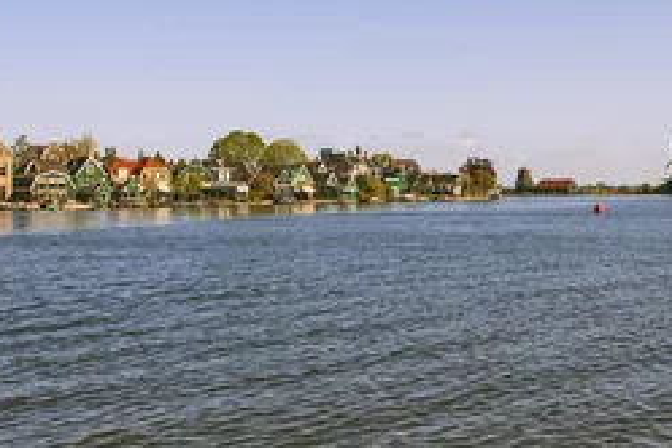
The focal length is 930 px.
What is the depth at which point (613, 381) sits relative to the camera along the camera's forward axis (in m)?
20.3

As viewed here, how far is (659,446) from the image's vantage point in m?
15.1

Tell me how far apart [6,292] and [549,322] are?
22220 millimetres

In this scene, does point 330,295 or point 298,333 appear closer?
point 298,333

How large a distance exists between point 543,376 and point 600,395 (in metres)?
2.25

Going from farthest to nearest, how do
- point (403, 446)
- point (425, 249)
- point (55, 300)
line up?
point (425, 249), point (55, 300), point (403, 446)

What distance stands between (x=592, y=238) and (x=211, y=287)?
46104mm

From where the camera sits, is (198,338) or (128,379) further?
(198,338)

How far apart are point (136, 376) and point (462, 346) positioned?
8655mm

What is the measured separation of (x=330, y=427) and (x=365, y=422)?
2.35ft

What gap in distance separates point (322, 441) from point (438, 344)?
33.8ft

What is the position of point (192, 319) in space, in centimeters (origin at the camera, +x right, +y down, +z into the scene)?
(-459, 309, 3094)

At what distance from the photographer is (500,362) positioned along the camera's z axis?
2284 cm

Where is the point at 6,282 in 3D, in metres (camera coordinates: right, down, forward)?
(-14.81, 2.58, 43.52)

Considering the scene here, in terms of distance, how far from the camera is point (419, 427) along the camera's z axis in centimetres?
1653

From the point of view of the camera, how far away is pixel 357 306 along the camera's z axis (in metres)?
34.0

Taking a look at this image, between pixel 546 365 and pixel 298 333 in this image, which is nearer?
pixel 546 365

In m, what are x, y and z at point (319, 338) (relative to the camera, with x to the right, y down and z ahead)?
(-0.41, 3.23, 26.72)

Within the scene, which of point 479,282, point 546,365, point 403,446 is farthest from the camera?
point 479,282

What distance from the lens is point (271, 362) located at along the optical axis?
23036mm

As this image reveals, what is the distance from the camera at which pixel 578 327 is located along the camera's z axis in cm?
2824

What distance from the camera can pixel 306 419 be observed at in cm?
1720

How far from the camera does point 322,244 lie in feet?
238
